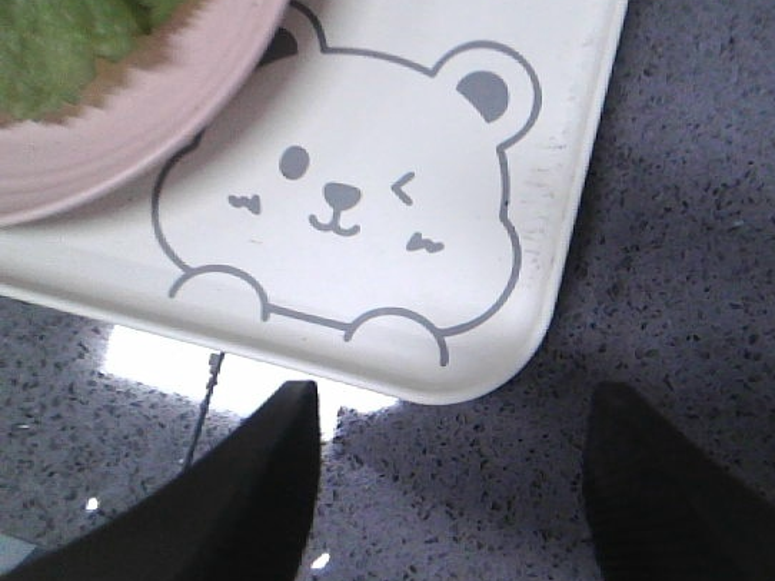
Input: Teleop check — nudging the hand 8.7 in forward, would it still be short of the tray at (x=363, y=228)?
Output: No.
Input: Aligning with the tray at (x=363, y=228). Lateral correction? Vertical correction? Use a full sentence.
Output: Aiming the tool tip at the tray at (x=363, y=228) without moving forward requires 1.1 in to the left and 0.1 in up.
